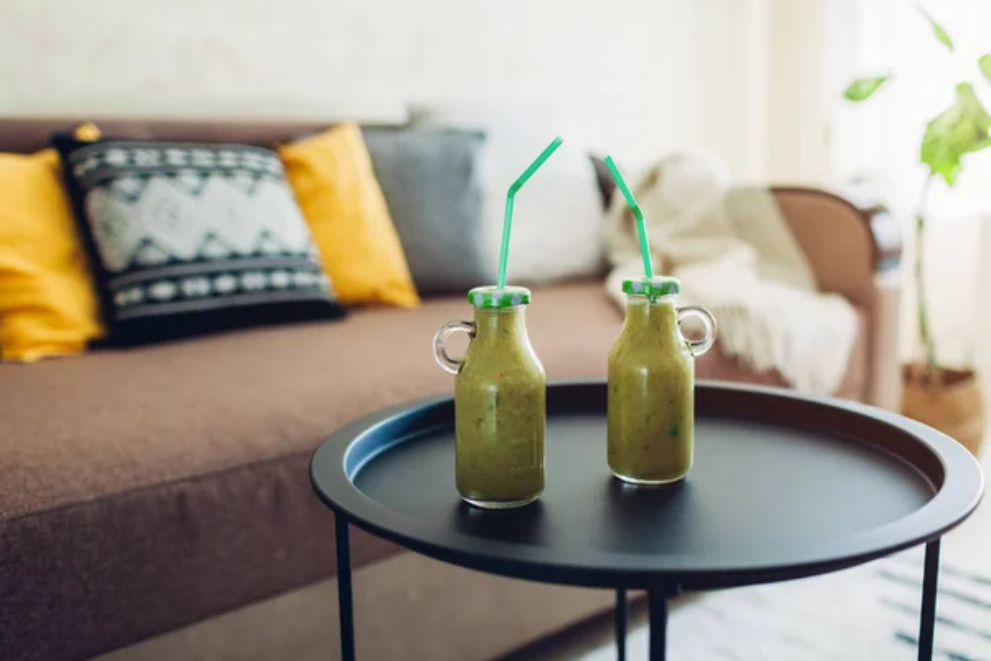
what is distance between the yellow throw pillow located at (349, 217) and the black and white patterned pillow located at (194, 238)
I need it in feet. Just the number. 1.2
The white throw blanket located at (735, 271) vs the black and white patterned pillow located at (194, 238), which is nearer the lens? black and white patterned pillow
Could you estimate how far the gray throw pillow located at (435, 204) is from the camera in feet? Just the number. 9.0
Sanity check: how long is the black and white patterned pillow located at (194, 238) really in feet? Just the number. 1.7
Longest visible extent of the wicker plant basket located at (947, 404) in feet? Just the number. 0.7
